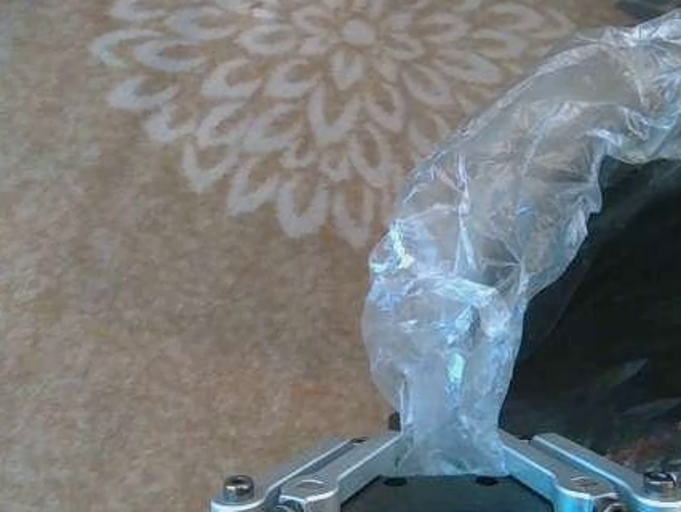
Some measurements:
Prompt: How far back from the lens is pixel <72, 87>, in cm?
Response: 53.6 cm.

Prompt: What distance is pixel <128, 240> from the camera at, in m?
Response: 0.486 m.

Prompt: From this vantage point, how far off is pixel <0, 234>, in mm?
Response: 476 mm.

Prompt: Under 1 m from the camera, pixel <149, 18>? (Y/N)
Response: Y.

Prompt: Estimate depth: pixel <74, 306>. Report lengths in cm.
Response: 46.1 cm.

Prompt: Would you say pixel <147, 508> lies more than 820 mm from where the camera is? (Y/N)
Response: N.

